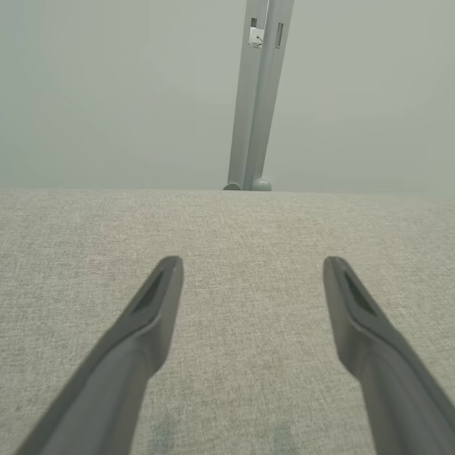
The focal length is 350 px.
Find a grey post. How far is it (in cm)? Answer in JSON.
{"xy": [256, 94], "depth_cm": 59.2}
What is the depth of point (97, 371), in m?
0.07
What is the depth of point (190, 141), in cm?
60.3
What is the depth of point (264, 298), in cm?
20.8
